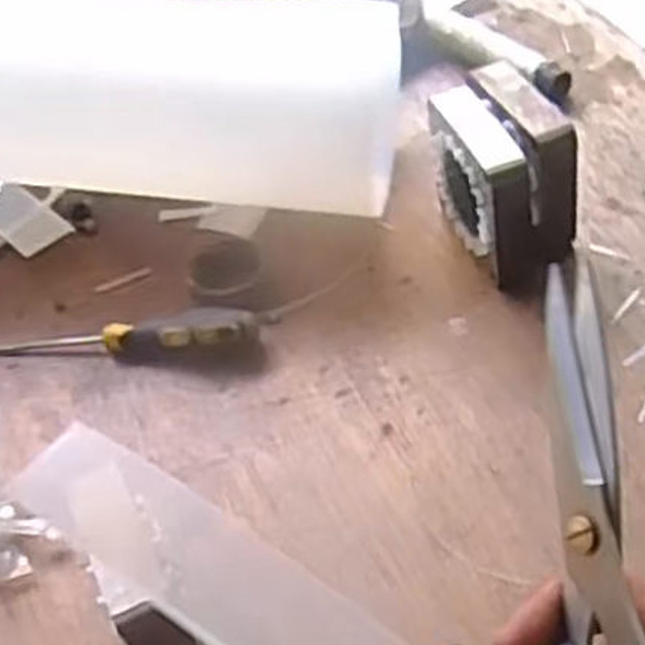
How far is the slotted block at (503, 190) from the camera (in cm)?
53.9
